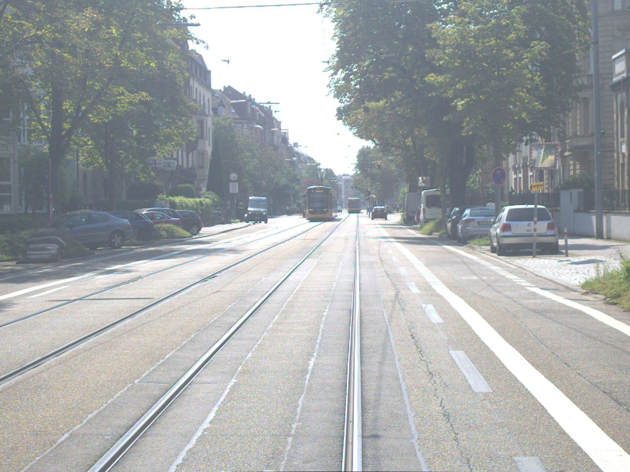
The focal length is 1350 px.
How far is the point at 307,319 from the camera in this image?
17.7 meters

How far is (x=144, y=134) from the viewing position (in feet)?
223

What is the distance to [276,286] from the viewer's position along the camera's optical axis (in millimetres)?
24112

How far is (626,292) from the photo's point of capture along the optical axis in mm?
20801

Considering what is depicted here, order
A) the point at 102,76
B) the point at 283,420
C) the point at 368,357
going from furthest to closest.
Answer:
the point at 102,76 > the point at 368,357 > the point at 283,420

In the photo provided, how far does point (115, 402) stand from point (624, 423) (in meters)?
3.92

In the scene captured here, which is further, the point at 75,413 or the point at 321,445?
the point at 75,413

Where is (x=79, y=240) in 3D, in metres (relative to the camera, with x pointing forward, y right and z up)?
(41.84, -7.27, -0.14)

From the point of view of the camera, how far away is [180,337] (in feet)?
51.0

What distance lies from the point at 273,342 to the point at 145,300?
264 inches

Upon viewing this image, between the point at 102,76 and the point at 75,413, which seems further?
the point at 102,76

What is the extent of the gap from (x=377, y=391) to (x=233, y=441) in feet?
7.98

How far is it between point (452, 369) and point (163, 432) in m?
3.91

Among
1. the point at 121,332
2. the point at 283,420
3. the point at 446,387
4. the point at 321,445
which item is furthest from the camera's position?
the point at 121,332

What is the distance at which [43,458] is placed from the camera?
838 cm

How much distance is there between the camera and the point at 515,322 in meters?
17.1

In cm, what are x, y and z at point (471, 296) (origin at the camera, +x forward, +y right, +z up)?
(2201, 256, -98)

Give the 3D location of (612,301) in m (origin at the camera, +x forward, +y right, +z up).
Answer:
(21.47, 4.74, -1.04)

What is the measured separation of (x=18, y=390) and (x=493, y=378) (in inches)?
159

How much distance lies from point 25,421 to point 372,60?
55.5 m

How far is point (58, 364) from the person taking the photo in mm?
13210

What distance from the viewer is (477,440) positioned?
885cm

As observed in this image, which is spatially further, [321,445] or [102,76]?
[102,76]
